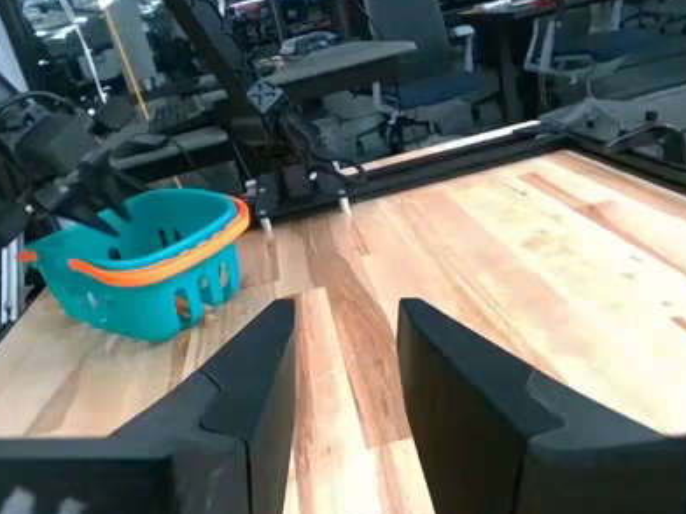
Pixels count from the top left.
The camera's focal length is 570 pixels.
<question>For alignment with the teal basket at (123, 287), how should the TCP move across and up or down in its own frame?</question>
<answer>Left: 160 mm / down: 165 mm</answer>
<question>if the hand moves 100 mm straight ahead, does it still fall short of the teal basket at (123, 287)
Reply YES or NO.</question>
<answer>YES</answer>
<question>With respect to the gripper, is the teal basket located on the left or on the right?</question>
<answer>Left</answer>
